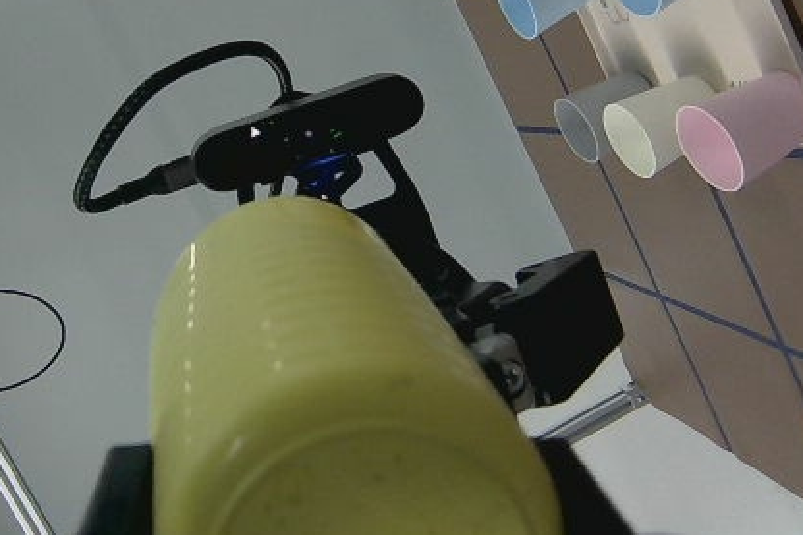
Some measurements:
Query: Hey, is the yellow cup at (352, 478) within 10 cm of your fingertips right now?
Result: yes
